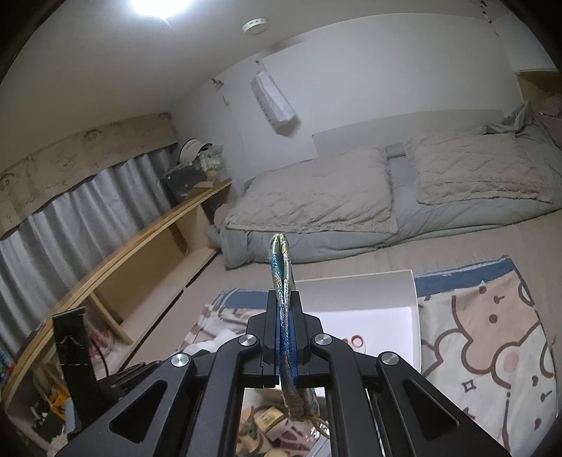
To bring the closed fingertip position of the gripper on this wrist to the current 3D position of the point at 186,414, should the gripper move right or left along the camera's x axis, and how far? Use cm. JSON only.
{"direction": "left", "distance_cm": 3.3}

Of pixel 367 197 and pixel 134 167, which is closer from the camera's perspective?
pixel 367 197

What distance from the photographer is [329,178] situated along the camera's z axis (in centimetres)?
88.4

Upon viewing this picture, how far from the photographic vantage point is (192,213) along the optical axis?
1078mm

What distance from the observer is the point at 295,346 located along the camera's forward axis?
3.05 inches

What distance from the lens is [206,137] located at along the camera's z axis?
47.24 inches

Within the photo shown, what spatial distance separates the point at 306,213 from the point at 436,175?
535 millimetres

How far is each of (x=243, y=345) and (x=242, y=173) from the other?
1.295 meters

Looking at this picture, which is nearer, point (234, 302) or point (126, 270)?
point (234, 302)

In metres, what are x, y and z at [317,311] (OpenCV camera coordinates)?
(0.091, 0.184, 0.546)

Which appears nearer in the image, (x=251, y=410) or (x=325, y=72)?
(x=251, y=410)

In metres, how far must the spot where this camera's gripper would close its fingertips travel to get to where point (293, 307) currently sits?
0.028

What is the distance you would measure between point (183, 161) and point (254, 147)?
1.381 ft

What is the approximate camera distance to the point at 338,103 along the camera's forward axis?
0.888 meters

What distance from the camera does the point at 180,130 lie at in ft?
3.984

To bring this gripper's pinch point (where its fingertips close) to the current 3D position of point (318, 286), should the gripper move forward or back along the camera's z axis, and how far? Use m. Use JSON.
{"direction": "forward", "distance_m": 0.364}

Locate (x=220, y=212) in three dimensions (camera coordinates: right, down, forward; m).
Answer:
(-0.319, -0.151, 1.064)

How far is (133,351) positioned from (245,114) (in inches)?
49.74

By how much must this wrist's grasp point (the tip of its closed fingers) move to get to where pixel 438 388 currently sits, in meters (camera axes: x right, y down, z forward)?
(0.278, 0.227, 0.117)

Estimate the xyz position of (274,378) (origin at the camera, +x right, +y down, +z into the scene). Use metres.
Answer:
(-0.003, 0.050, 0.068)

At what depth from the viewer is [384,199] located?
0.718 m

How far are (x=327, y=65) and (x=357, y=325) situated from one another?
1108 millimetres

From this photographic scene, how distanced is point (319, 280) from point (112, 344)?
0.809m

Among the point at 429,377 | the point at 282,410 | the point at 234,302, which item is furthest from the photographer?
the point at 234,302

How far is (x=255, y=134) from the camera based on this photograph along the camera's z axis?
1.106m

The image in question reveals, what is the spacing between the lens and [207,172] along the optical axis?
1.085 meters

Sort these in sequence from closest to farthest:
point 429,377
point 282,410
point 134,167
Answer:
point 429,377, point 282,410, point 134,167
